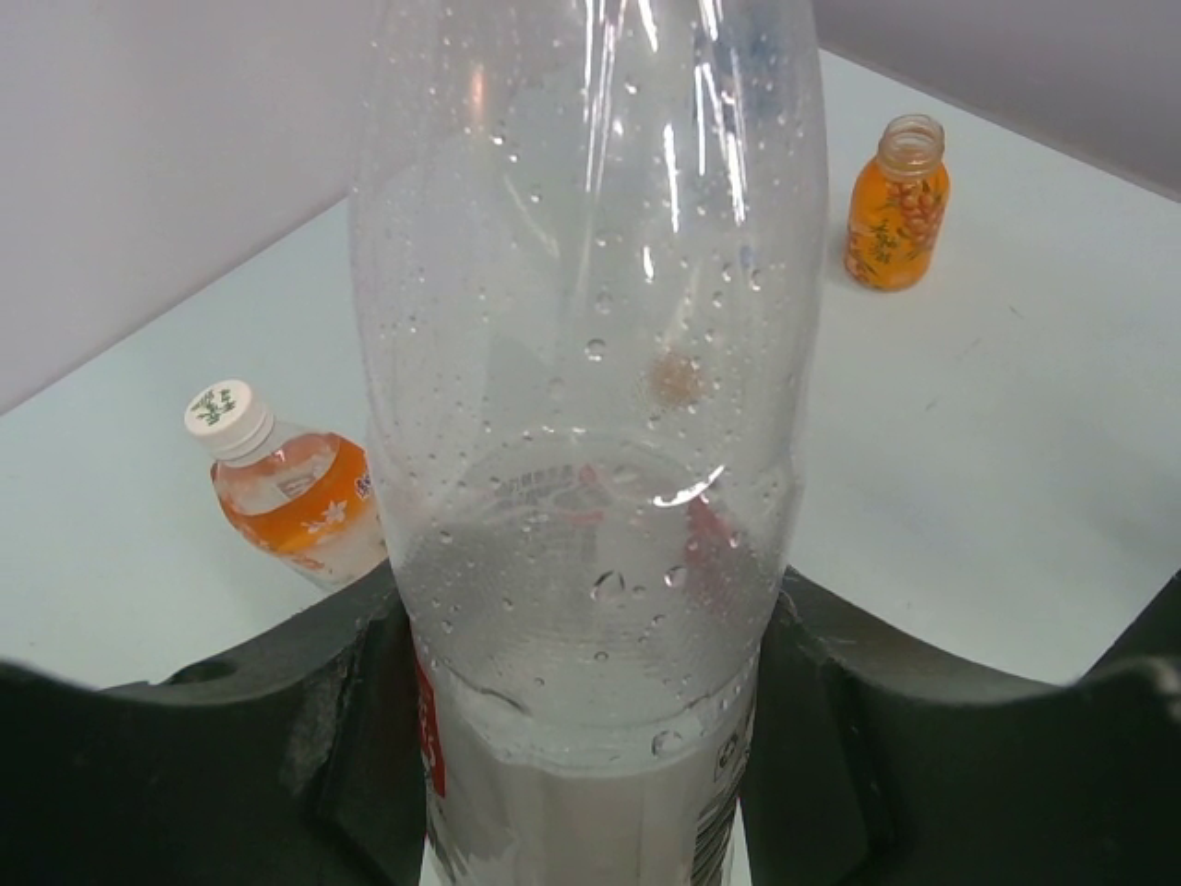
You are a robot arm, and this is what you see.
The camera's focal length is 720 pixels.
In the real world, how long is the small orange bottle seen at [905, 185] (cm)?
Somewhere around 12.0 cm.
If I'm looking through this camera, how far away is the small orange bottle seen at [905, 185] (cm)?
47.1 cm, roughly.
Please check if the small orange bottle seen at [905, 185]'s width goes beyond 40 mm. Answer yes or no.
Yes
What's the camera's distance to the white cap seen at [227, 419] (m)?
It's 0.285 m away.
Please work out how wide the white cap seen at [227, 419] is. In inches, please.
1.1 in wide.
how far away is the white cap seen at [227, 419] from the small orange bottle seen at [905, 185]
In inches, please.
Roughly 16.8 in in a straight line.
